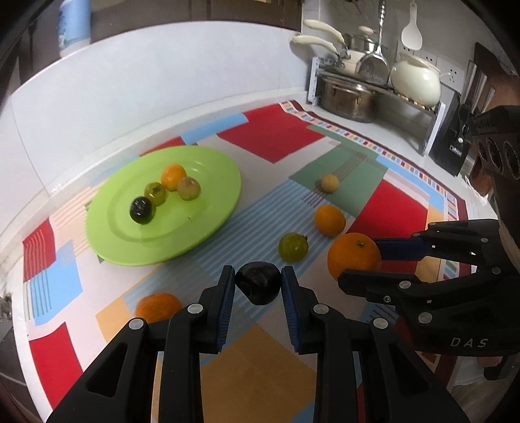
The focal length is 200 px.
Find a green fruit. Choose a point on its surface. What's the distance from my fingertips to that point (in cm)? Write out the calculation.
Where the fingertips would meet: at (257, 272), depth ≈ 13.1 cm
Green fruit: at (293, 246), depth ≈ 17.3 cm
Forward = object depth − fingertip depth = 17.3 − 13.1 = 4.2 cm
Right of the fingertips ≈ 3.2 cm
Down from the fingertips ≈ -1.2 cm
Distance = √(forward² + right² + down²) = √(4.2² + 3.2² + (-1.2)²) = 5.4 cm
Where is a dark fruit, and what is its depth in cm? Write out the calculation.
Pixel: (259, 279)
Edge pixels: (244, 294), (276, 266)
Size in the image = √((276 − 244)² + (294 − 266)²) = 43 px
Actual size ≈ 2.5 cm
Depth = focal length × actual size ÷ size in the image = 200 × 2.5 ÷ 43 = 11.6 cm
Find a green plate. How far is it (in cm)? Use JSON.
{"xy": [181, 224], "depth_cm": 20.9}
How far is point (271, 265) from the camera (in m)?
0.12
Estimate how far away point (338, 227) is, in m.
0.19
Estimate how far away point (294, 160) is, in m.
0.30
